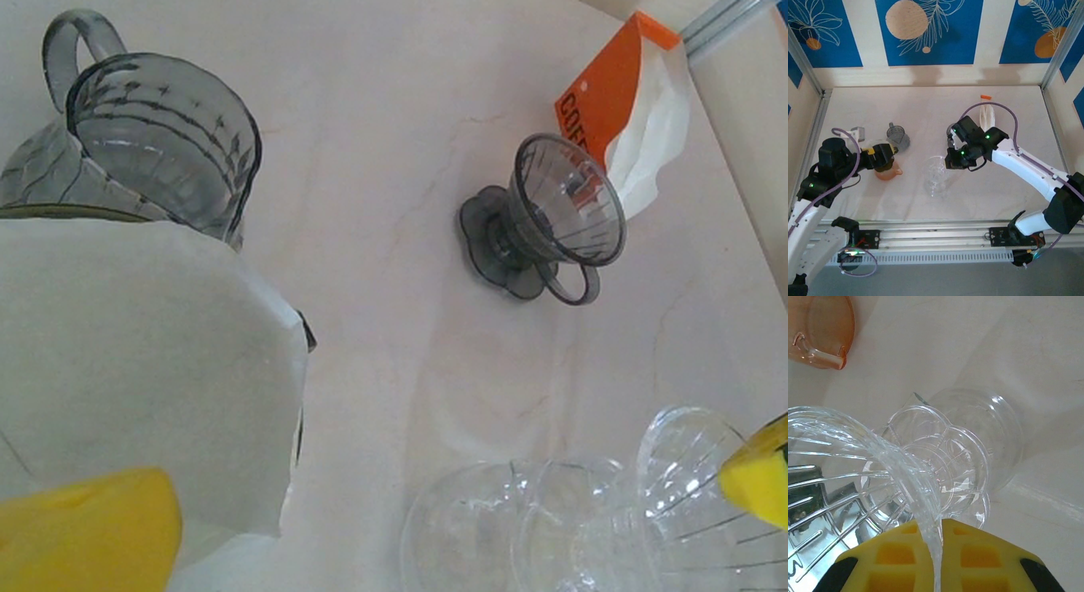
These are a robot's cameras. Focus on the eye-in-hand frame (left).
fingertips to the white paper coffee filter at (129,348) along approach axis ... 8 cm
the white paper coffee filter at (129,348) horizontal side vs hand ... left
